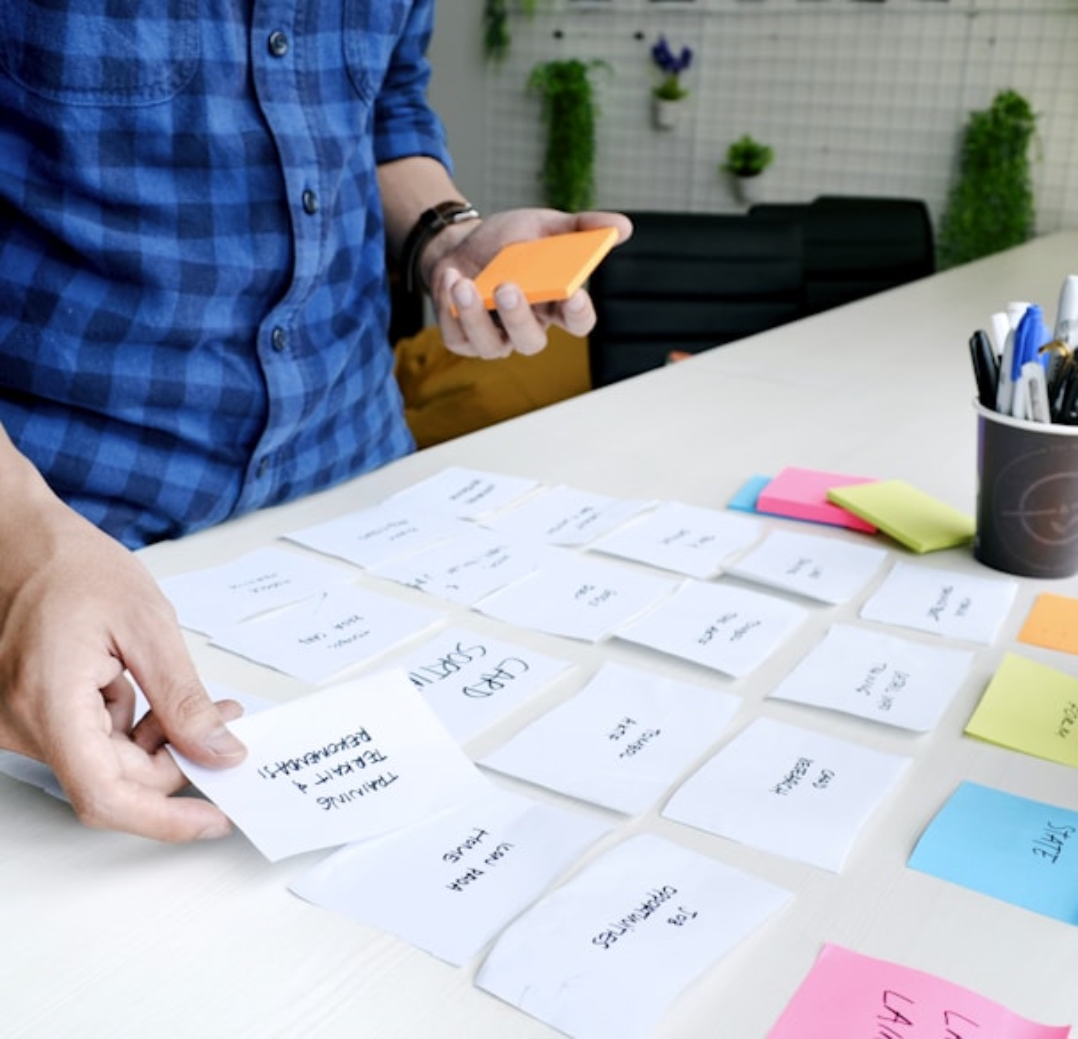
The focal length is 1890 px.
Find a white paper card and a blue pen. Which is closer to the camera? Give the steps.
White paper card: at (452, 872), depth ≈ 77.8 cm
Blue pen: at (1025, 354), depth ≈ 101.7 cm
Comparison: 77.8 < 101.7
Closer to the camera: white paper card
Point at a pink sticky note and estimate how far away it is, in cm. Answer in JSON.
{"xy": [810, 499], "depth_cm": 113.6}
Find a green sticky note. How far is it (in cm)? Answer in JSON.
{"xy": [906, 515], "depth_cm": 110.1}
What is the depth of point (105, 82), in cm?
103.6
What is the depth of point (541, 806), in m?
0.814
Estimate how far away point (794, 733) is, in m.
0.867
